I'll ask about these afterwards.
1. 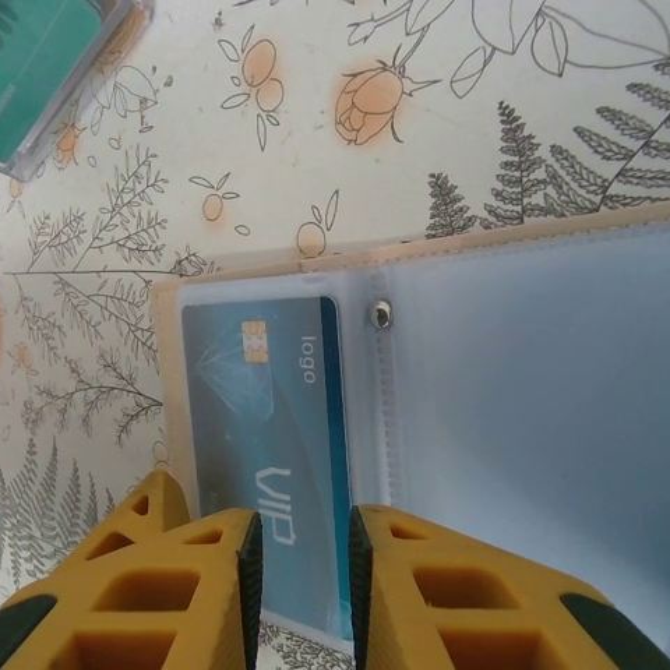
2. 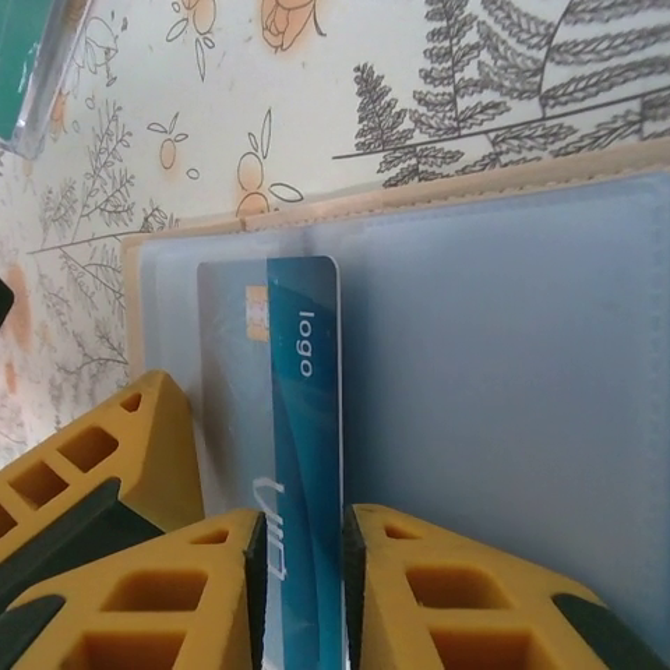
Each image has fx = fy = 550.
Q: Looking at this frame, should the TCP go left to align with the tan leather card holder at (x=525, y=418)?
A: No.
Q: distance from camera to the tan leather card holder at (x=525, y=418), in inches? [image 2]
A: Maybe 3.0 inches.
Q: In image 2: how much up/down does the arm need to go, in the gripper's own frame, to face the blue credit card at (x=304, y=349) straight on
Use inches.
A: I'd say 1.1 inches up.
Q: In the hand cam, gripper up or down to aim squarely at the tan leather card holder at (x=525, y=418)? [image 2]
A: Should be up.
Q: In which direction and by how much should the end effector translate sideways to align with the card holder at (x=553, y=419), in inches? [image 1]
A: Estimate: 1.9 inches right.
